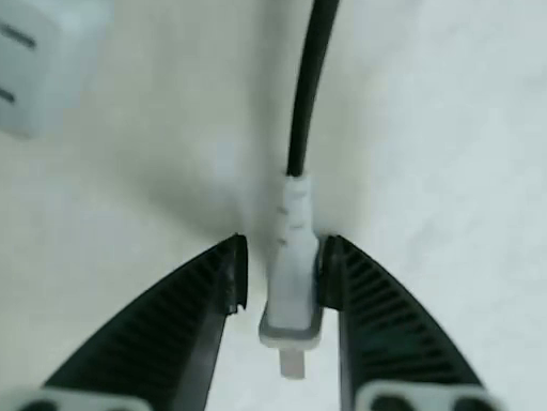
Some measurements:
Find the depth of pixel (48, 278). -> 139 mm
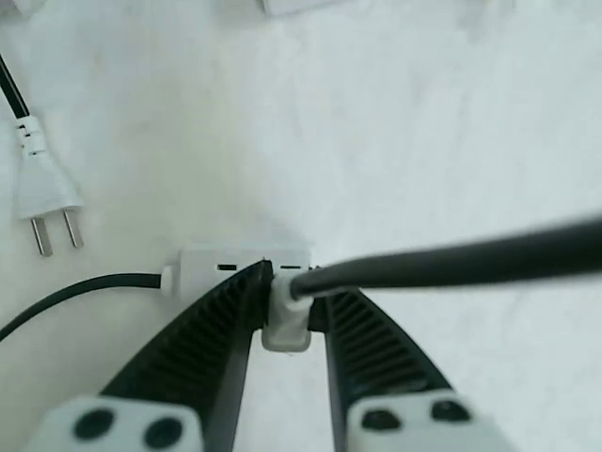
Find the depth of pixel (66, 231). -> 172 mm
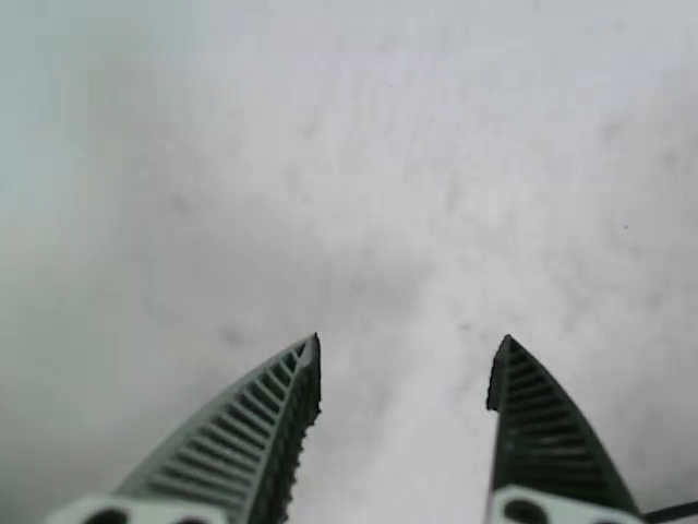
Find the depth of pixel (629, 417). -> 141 mm
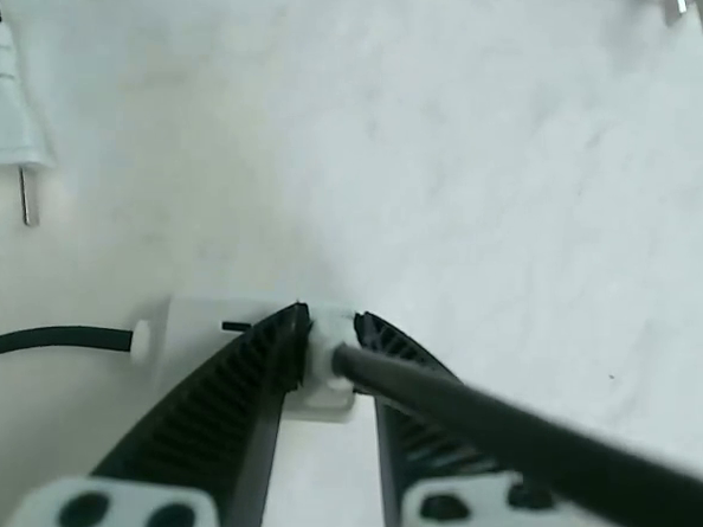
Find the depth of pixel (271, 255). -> 153 mm
